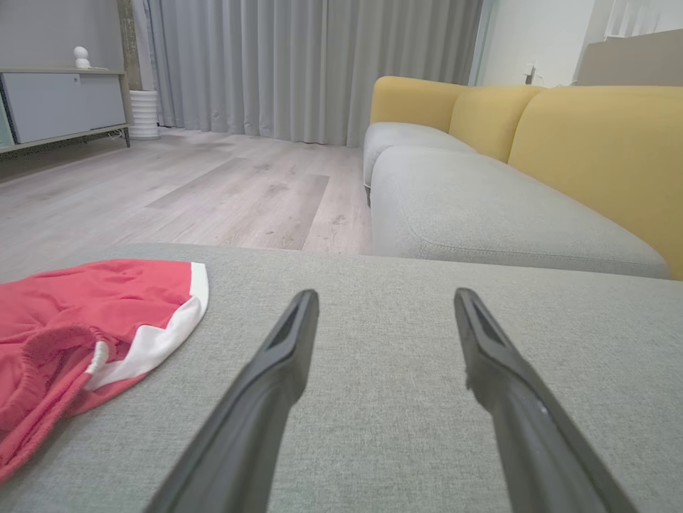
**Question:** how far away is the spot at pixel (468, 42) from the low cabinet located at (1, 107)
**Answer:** 3.37 m

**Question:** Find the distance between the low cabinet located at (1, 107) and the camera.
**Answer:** 1.68 m

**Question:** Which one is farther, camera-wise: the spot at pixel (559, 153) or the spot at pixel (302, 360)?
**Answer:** the spot at pixel (559, 153)

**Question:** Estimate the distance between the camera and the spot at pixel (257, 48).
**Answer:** 3.32 m

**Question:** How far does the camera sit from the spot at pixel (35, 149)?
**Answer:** 2.32 m

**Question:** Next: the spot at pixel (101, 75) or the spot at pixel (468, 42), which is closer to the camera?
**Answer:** the spot at pixel (101, 75)

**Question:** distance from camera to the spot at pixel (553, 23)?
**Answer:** 1.79 m

